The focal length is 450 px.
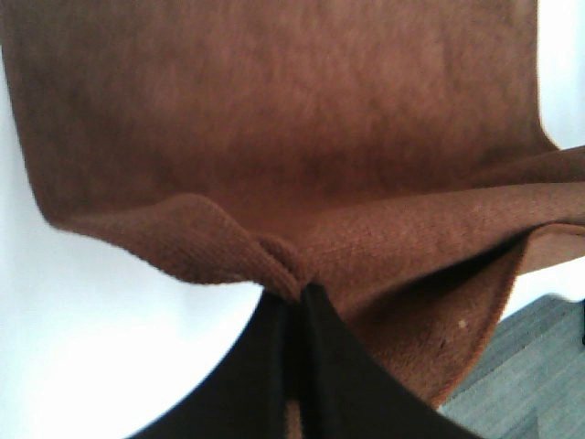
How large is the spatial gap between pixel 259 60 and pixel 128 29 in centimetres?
5.9

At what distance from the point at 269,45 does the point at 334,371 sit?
174 mm

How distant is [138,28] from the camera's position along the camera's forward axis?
0.611 ft

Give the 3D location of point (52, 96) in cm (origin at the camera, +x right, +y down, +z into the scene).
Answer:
(-9.1, -3.9, 17.4)

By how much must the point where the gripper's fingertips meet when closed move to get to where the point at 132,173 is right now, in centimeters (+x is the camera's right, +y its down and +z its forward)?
(-6.5, -4.3, 6.6)

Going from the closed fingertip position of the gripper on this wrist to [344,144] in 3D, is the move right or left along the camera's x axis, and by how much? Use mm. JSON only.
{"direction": "right", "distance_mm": 29}

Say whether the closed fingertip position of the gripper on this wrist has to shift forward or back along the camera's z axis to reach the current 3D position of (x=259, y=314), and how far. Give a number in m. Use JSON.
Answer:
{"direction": "back", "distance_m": 0.021}

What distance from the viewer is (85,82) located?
0.178m

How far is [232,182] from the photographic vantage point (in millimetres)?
208

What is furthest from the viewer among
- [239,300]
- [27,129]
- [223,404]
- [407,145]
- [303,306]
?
[407,145]

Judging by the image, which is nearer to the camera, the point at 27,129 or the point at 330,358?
the point at 330,358

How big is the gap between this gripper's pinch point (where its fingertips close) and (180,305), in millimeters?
94

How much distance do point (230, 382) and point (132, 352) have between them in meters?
0.134

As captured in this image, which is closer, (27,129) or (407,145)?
(27,129)

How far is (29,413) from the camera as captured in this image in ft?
0.567

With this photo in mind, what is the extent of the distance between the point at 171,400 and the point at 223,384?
14.6 centimetres

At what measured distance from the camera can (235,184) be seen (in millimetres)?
208

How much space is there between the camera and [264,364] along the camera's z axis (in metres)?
0.080

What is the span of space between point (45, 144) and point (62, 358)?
83 mm

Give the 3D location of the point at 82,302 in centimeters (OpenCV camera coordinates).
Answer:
(-8.2, 4.1, 18.0)

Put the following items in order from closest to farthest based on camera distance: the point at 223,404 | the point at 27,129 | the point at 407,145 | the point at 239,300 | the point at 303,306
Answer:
the point at 223,404
the point at 303,306
the point at 27,129
the point at 239,300
the point at 407,145

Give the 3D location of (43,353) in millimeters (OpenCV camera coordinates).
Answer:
(-94, 59, 174)

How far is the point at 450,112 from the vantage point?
281 mm

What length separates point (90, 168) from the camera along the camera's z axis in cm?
18.0

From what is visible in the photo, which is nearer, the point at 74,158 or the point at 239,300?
the point at 74,158

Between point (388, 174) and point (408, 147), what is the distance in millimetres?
22

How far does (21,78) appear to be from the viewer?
0.554 ft
